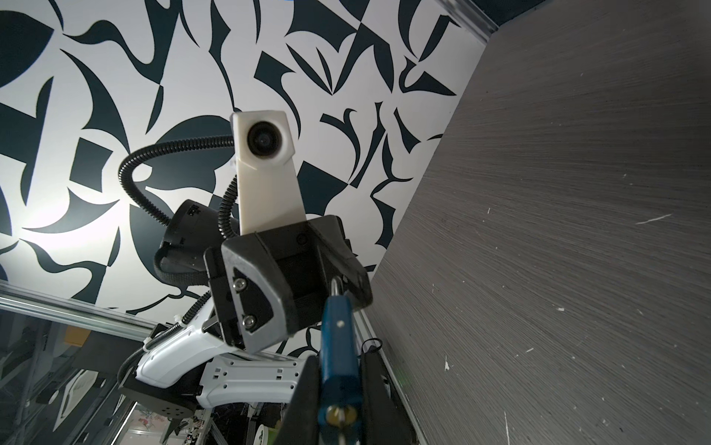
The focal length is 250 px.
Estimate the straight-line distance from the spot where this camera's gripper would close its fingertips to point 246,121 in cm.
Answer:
13.7

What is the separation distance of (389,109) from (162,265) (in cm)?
61.3

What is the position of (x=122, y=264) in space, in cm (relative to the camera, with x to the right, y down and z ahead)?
(-53.5, 8.8, 61.5)

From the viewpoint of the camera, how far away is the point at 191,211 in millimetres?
223

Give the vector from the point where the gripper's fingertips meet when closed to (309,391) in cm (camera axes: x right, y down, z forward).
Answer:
(-0.8, -0.6, -2.3)

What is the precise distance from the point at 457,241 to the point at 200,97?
61.5 cm

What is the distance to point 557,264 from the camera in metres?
0.303

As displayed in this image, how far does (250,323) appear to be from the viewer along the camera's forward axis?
14.3 cm

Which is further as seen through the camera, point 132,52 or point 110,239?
point 110,239

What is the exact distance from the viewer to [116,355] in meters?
0.676

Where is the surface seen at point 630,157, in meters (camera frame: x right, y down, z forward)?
(0.324, -0.071, 0.277)

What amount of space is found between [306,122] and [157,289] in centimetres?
55.9

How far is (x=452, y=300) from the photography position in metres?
0.426

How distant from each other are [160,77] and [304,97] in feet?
1.000

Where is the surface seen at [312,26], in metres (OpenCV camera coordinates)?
(-0.062, -0.427, 0.570)

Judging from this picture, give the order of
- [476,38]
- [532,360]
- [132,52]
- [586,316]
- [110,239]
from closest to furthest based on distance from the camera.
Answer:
[586,316] < [532,360] < [132,52] < [110,239] < [476,38]

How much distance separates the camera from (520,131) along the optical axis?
421 mm

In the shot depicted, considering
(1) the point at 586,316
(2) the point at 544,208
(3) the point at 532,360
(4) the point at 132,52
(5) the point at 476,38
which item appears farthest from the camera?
(5) the point at 476,38

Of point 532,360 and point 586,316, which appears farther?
point 532,360

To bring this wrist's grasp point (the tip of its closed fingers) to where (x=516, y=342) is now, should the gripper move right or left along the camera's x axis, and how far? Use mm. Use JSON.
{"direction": "right", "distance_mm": 225}

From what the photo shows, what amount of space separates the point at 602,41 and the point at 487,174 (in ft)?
0.694

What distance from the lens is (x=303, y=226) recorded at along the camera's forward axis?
0.164 metres

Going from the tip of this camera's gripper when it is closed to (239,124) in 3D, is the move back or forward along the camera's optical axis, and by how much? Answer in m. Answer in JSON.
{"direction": "forward", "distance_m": 0.058}

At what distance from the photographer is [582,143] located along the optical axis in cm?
32.7

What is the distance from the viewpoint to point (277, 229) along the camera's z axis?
16.2 centimetres

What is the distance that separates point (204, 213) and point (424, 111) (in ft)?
2.093

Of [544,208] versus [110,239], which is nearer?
[544,208]
